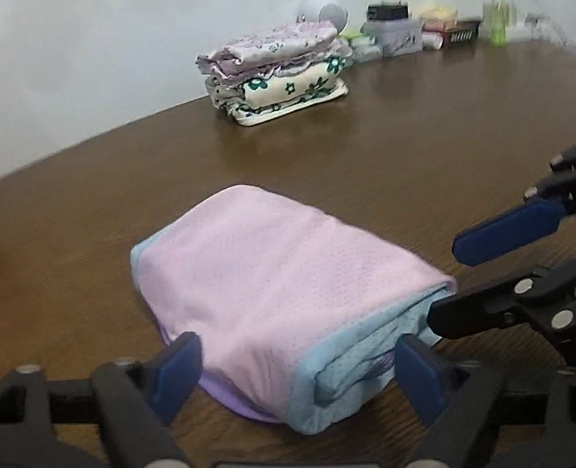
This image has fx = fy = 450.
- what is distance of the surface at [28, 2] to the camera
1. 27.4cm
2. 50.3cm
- 2. 50.3cm
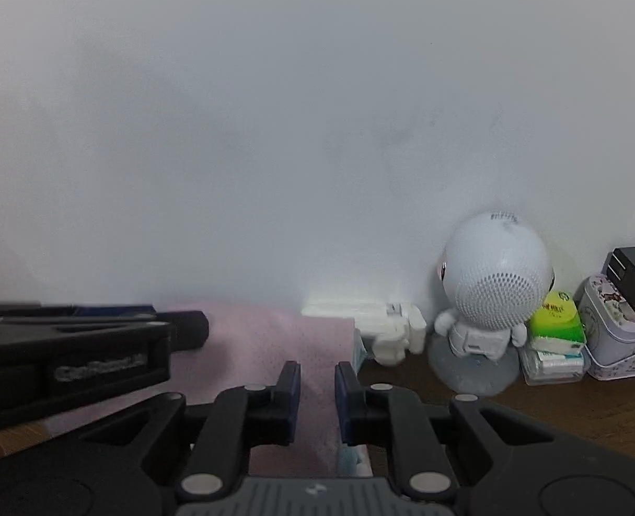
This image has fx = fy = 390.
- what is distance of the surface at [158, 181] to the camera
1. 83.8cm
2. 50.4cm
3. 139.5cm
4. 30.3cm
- 4. 30.3cm
